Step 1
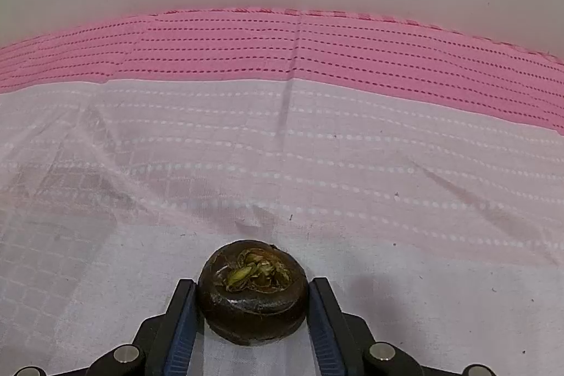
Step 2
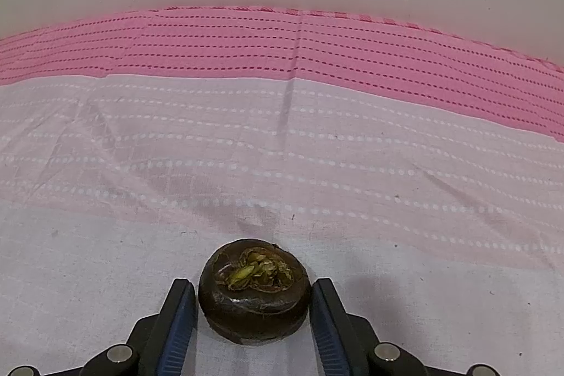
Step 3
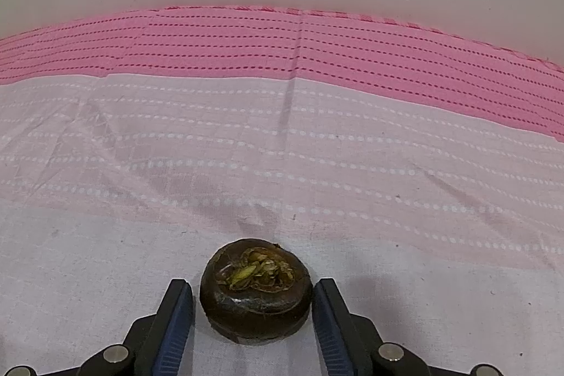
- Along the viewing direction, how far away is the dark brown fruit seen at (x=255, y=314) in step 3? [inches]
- 4 in
